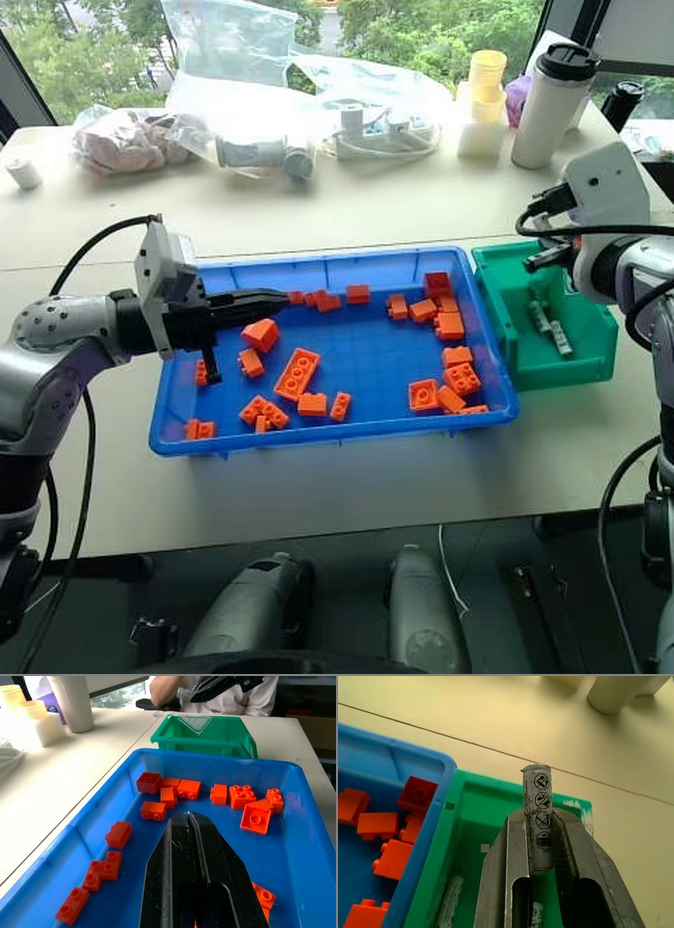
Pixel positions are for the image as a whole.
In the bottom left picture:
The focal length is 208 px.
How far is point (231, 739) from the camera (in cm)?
40.0
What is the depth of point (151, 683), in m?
0.857
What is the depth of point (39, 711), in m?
0.468
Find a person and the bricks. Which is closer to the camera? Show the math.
Person: at (223, 707), depth ≈ 84.1 cm
Bricks: at (153, 810), depth ≈ 27.0 cm
Compare the depths: 27.0 < 84.1
Closer to the camera: bricks
